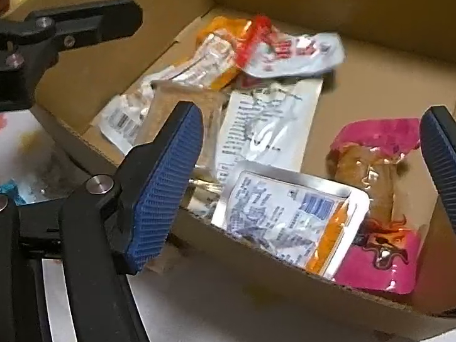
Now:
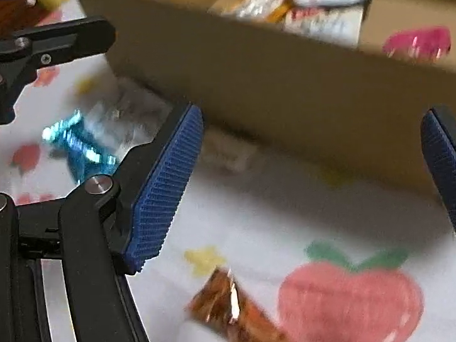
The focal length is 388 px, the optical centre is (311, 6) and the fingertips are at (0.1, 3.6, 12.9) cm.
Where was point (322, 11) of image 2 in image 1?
[275, 82]
